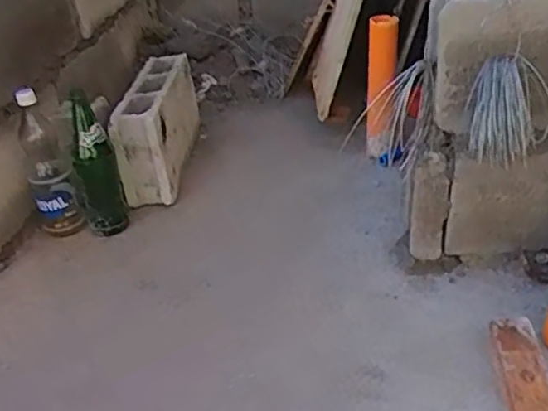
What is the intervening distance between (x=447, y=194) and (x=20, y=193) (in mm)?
817

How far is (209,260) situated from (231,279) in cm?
5.5

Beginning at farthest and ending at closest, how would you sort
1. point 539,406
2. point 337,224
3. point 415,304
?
point 337,224
point 415,304
point 539,406

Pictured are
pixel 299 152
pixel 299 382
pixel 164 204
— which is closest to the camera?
pixel 299 382

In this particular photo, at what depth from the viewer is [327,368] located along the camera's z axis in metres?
0.879

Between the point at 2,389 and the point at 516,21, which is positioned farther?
the point at 2,389

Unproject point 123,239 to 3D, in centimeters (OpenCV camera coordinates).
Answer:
(-29.4, 6.6, 121.7)

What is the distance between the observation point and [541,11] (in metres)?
0.816

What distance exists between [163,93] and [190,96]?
0.097 meters

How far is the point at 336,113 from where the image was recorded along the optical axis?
146.9 centimetres

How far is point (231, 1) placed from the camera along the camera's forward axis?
2198 mm

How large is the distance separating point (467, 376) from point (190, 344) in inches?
16.37

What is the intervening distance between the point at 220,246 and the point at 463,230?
419 mm

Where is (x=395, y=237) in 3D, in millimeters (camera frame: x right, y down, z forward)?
(228, 60, 1168)

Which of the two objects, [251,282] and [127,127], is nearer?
[251,282]

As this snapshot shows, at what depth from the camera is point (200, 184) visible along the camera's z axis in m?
1.425

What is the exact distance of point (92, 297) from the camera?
1097 millimetres

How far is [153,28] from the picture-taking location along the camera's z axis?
81.81 inches

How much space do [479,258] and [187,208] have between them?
24.76 inches

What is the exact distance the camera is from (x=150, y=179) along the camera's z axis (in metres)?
1.308

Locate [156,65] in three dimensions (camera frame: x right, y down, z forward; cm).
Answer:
(-30.1, -35.9, 159.0)

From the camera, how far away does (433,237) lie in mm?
1017

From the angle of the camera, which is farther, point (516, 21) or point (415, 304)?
point (415, 304)
